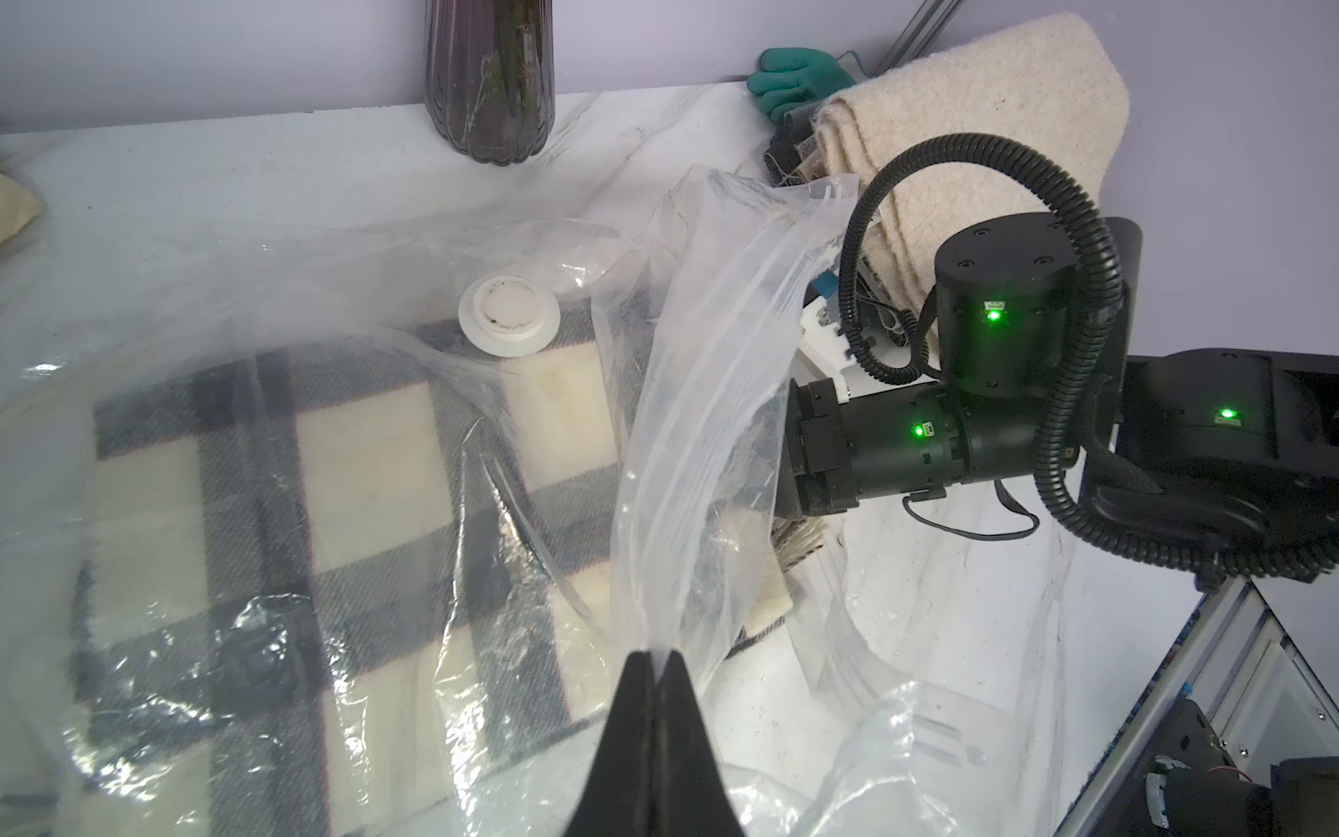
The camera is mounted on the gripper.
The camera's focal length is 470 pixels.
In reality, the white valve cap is 6.8 cm wide.
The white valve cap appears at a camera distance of 32.1 cm.
